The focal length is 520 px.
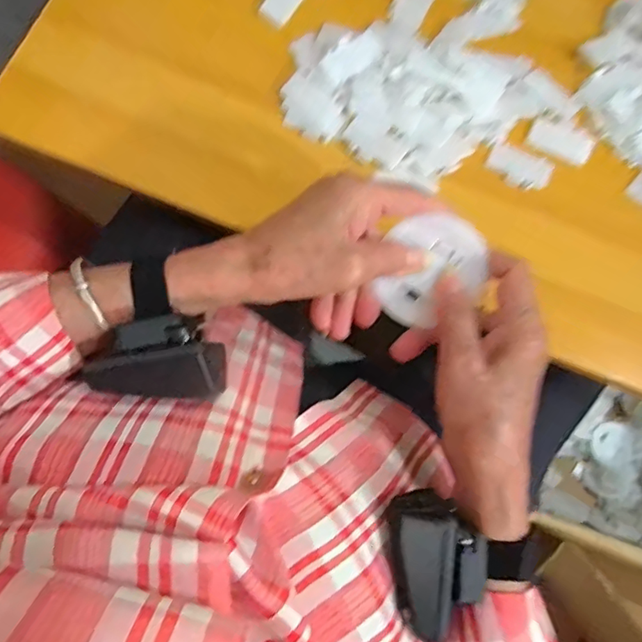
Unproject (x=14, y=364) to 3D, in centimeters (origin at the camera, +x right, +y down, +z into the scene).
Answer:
(-16.0, 2.3, 27.0)

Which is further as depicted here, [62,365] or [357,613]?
[62,365]

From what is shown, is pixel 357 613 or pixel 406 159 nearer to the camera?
pixel 357 613

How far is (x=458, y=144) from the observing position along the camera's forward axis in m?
0.40

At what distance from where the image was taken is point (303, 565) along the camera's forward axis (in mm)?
241

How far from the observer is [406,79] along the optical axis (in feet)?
1.32

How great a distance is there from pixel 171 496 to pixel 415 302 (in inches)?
7.05

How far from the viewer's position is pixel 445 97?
1.318 feet

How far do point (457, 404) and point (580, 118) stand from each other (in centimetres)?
27.3

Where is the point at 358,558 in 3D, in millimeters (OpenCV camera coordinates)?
(18, 116, 253)

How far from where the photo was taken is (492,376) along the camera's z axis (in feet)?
0.89

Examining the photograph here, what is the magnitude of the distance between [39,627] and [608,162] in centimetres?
44.3

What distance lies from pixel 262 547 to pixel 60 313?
0.16 metres

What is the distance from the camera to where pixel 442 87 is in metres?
0.40

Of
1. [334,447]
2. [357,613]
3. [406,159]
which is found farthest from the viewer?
[406,159]

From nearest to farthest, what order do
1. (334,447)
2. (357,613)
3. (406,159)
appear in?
(357,613) → (334,447) → (406,159)

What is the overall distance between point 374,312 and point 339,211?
0.245ft

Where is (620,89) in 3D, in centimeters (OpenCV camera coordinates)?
(23.4, -18.1, 40.5)

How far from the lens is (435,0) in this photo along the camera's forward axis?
424mm

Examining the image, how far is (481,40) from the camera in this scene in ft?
1.37

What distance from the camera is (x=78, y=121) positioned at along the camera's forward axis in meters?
0.40

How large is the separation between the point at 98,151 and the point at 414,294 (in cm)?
27.3

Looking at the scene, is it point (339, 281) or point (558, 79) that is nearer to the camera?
point (339, 281)
